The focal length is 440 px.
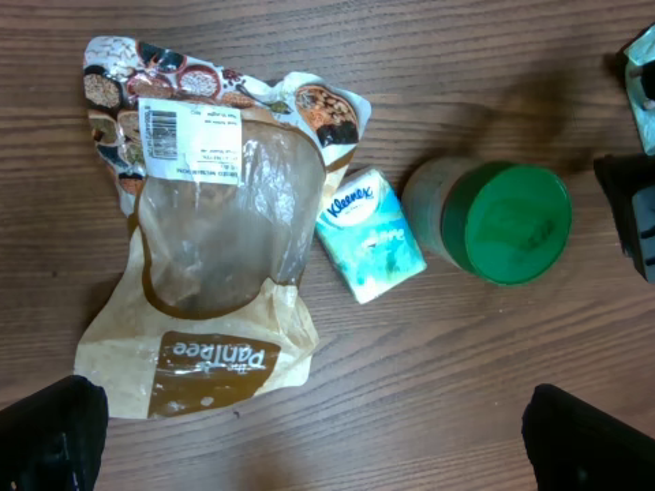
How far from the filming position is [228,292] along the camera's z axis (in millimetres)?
251

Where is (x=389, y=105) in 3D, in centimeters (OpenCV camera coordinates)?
(4.0, -9.1, 29.0)

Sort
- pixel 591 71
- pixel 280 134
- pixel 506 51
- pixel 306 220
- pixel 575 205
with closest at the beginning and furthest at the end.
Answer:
1. pixel 280 134
2. pixel 306 220
3. pixel 506 51
4. pixel 591 71
5. pixel 575 205

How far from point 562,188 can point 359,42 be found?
5.79 inches

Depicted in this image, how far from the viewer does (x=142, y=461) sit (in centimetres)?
30.6

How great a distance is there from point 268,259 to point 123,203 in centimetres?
8.7

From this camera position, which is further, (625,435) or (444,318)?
(444,318)

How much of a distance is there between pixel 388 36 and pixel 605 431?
0.263 m

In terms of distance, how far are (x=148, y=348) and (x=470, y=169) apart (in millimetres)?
207

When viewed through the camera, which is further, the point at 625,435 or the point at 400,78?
the point at 400,78

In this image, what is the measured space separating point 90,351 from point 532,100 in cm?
33.0

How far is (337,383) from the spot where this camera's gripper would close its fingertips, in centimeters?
24.6

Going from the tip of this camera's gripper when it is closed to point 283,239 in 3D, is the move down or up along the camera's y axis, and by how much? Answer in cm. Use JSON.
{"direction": "up", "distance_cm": 3.7}

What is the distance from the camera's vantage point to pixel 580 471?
3.15 inches

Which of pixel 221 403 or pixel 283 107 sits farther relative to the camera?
pixel 221 403

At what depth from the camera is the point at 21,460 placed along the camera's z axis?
0.233 feet

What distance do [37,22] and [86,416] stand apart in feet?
0.764

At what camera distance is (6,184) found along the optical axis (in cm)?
24.4

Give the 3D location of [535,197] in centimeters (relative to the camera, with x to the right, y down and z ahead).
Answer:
(10.9, -2.6, 23.7)

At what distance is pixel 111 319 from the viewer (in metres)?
0.250

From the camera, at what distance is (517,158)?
32.4 cm

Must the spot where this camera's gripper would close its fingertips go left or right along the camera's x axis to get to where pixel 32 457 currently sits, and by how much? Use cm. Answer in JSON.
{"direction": "left", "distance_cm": 4.7}

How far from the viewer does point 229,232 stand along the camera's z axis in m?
0.247

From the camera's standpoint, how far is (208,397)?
0.272m

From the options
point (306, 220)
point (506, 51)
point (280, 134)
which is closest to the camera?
point (280, 134)

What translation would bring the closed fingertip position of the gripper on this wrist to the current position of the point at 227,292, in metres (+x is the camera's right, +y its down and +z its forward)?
(-0.053, -0.007, 0.156)

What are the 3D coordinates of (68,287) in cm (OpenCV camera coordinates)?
(-15.9, 2.6, 26.6)
